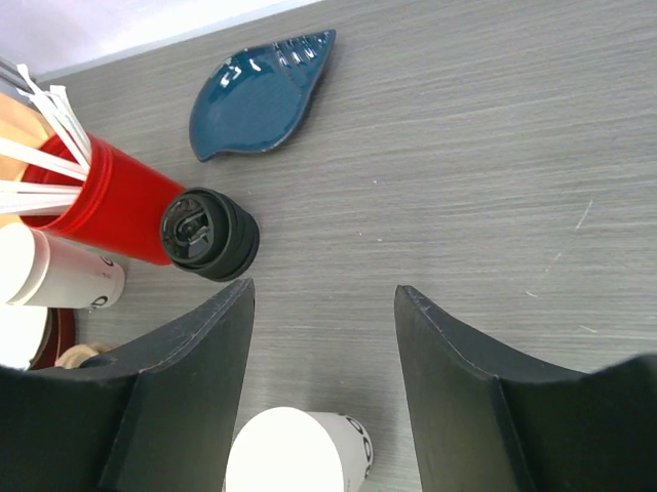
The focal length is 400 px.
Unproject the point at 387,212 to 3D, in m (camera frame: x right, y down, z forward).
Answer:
(0.058, -0.033, 0.405)

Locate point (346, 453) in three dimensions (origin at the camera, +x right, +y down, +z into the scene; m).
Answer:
(0.011, 0.141, 0.270)

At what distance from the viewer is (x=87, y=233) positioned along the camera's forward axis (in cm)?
38.7

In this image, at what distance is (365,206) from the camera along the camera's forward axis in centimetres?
41.6

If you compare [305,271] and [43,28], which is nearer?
[305,271]

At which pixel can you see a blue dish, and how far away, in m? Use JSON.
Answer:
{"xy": [267, 97], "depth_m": 0.491}

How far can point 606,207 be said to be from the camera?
0.333 meters

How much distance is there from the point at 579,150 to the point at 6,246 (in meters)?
0.575

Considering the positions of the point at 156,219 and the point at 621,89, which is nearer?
the point at 621,89

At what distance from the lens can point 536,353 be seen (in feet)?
1.060

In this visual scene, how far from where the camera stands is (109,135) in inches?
24.26

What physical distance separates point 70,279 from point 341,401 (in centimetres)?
32.5

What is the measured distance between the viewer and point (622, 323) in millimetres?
307

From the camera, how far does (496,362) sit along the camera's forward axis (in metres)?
0.076

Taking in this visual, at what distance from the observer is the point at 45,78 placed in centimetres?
74.6

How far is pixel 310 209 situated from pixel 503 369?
0.379 metres

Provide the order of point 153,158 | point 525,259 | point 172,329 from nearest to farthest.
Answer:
point 172,329
point 525,259
point 153,158

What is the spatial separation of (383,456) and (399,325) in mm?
259
